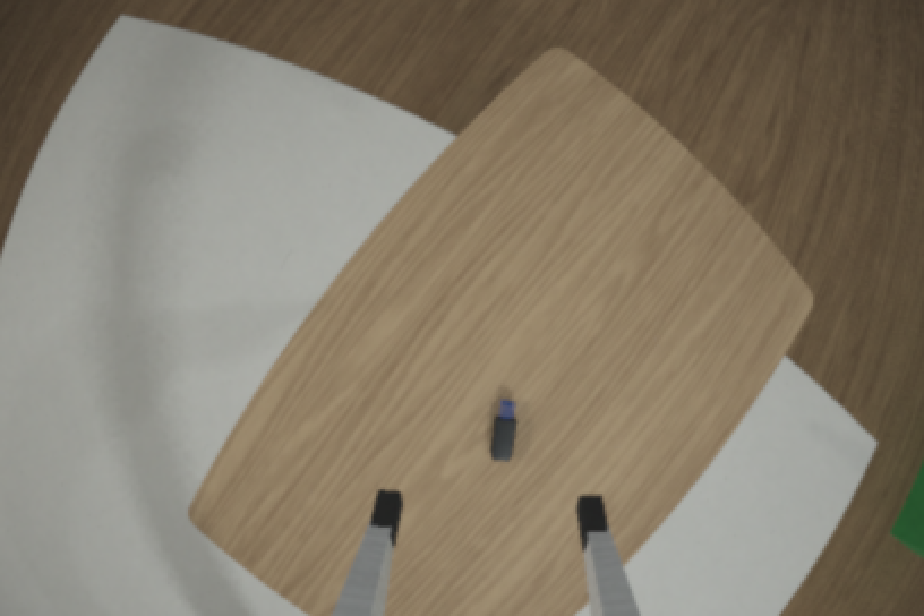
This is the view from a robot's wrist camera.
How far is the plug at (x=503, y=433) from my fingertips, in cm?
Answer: 22.0cm
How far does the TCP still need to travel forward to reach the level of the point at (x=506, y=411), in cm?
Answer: 18.6cm
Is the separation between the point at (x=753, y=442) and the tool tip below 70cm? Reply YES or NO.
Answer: YES
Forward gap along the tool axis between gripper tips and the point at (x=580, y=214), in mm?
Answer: 282mm
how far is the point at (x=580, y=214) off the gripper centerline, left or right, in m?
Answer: Right by 0.075m
